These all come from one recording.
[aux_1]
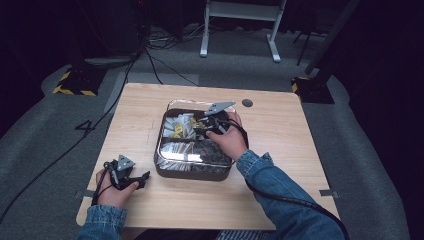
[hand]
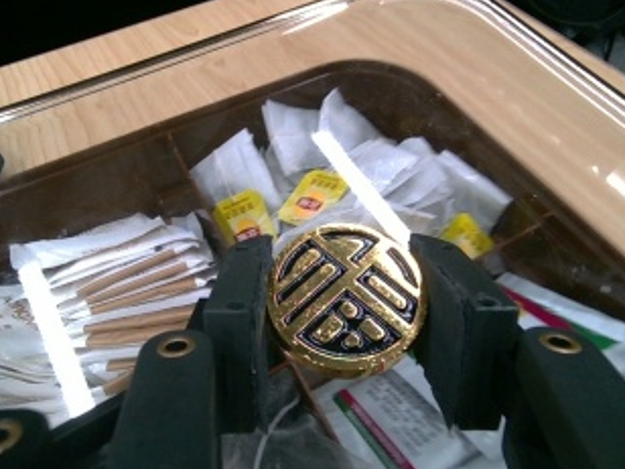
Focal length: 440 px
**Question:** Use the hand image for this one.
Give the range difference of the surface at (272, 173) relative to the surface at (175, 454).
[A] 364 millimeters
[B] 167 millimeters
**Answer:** B

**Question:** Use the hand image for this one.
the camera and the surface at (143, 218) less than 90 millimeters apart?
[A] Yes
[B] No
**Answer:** B

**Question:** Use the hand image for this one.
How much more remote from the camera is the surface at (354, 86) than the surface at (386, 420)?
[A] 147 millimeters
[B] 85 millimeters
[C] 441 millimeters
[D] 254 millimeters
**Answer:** B

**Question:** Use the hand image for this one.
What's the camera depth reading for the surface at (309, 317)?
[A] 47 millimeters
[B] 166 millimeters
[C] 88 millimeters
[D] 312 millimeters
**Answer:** C

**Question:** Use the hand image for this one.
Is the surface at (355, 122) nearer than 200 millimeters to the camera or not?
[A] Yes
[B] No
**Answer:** B

